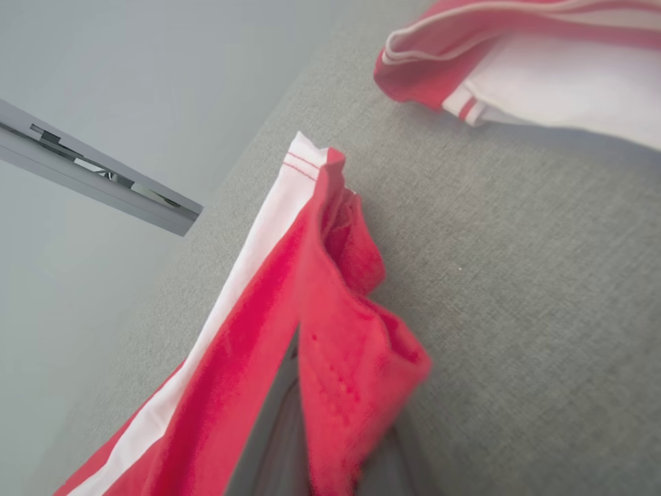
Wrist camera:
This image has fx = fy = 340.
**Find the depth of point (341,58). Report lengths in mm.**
Close to 240 millimeters.

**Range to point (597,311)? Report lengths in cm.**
Its depth is about 9.9 centimeters.

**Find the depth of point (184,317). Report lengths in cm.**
About 25.8 centimeters.

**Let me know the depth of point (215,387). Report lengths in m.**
I'd say 0.155 meters.

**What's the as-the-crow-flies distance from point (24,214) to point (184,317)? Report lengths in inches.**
16.4 inches or so.

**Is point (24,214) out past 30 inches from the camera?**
No.

